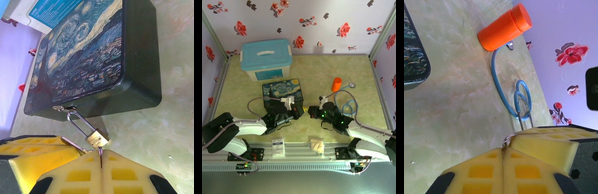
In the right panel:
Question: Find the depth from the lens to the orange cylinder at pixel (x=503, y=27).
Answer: 0.314 m

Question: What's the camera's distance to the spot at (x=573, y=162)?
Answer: 0.091 m

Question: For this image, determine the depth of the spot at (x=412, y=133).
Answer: 0.172 m

